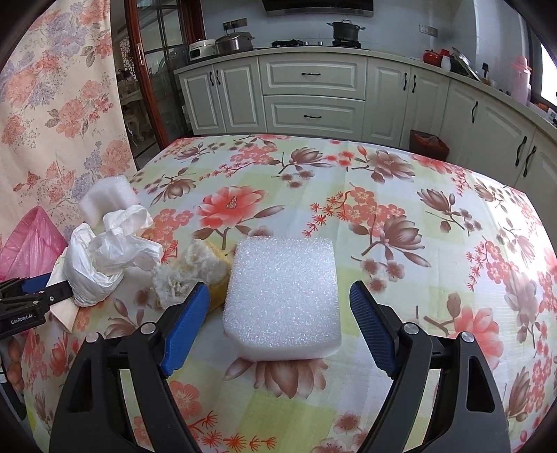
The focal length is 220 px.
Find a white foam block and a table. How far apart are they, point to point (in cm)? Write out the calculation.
White foam block: pixel (282, 289), depth: about 10.9 cm
Table: pixel (383, 208), depth: about 21.4 cm
Offset across the image: about 12.4 cm
Depth offset = 21.4 - 10.9 = 10.5 cm
Total distance = sqrt(offset across the image^2 + depth offset^2) = sqrt(12.4^2 + 10.5^2) = 16.2 cm
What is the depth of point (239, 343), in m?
0.094
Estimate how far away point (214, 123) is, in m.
1.653
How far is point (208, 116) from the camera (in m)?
1.613
